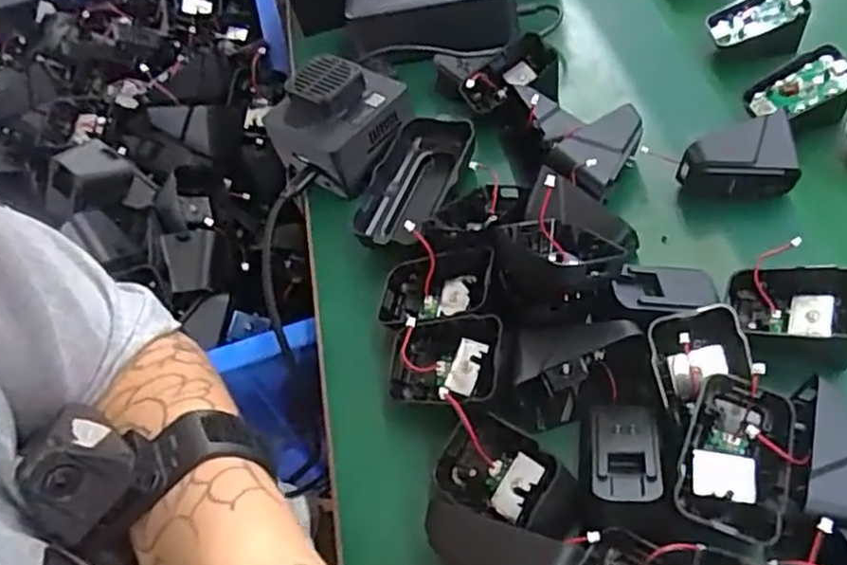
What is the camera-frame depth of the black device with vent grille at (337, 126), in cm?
47.4
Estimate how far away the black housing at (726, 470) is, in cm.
30.6
